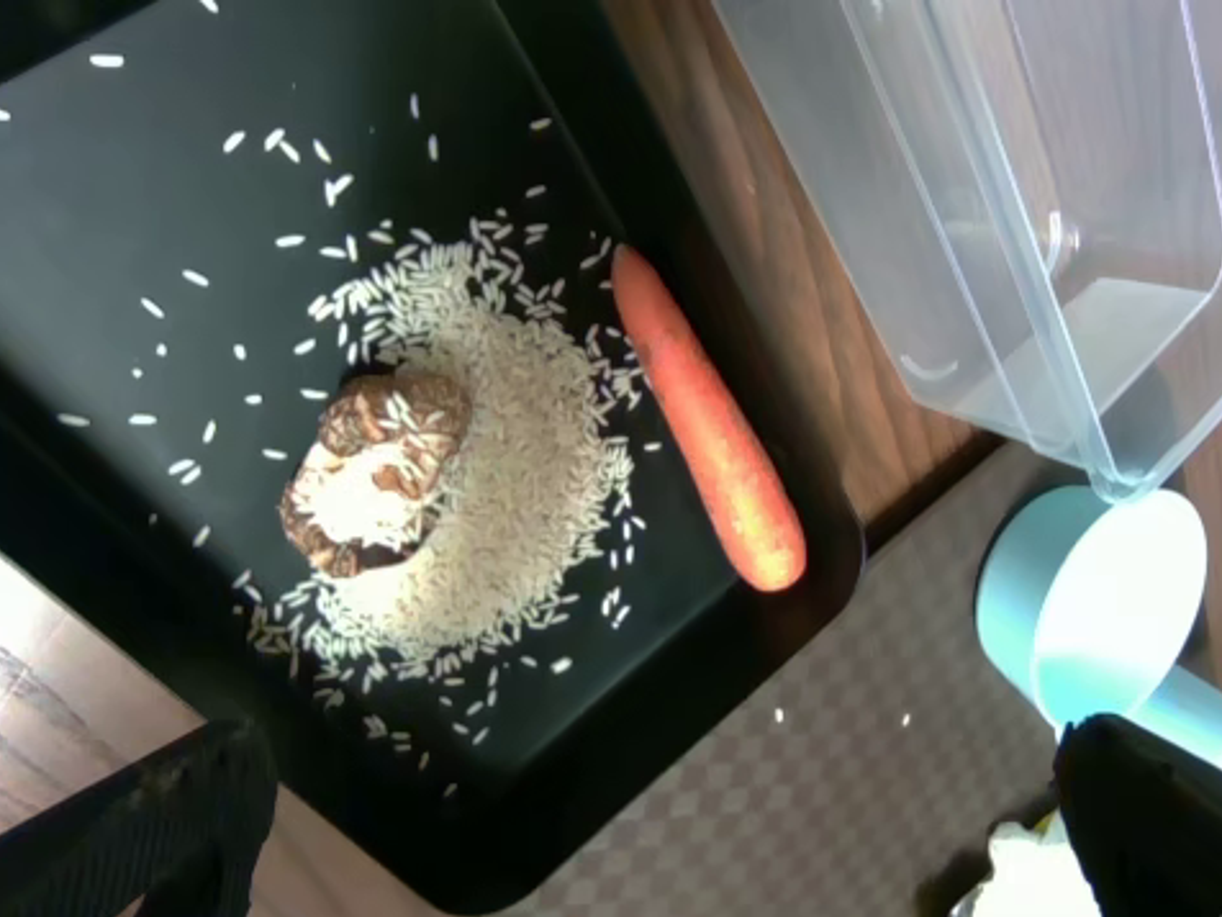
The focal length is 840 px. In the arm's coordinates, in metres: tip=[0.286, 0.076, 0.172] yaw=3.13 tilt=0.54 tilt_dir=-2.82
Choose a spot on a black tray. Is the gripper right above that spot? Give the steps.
Black tray: pixel (34, 219)
Spot straight below the gripper: (385, 441)
Error right in the image ≈ -0.073 m
Error up in the image ≈ 0.058 m
Image right, in the arm's axes = (cos(yaw), sin(yaw)) = (cos(3.13), sin(3.13)) = (-1.000, 0.012)
Image up, in the arm's axes = (-sin(yaw), cos(yaw)) = (-0.012, -1.000)
Move = error right × image right + error up × image up = -0.073 × (-1.000, 0.012) + 0.058 × (-0.012, -1.000) = (0.072, -0.059) m
Target = tip + move = (0.286, 0.076) + (0.072, -0.059) = (0.358, 0.017) m
Length of the move = √(0.072² + (-0.059)²) = 0.093 m
Lined up (within 0.02 m)? 0.093 ≥ 0.02, so no
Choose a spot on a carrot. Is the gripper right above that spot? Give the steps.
Carrot: pixel (735, 479)
Spot straight below the gripper: (385, 441)
Error right in the image ≈ 0.113 m
Error up in the image ≈ -0.027 m
Image right, in the arm's axes = (cos(yaw), sin(yaw)) = (cos(3.13), sin(3.13)) = (-1.000, 0.012)
Image up, in the arm's axes = (-sin(yaw), cos(yaw)) = (-0.012, -1.000)
Move = error right × image right + error up × image up = 0.113 × (-1.000, 0.012) + (-0.027) × (-0.012, -1.000) = (-0.113, 0.028) m
Target = tip + move = (0.286, 0.076) + (-0.113, 0.028) = (0.173, 0.104) m
Length of the move = √((-0.113)² + 0.028²) = 0.116 m
Lined up (within 0.02 m)? 0.116 ≥ 0.02, so no
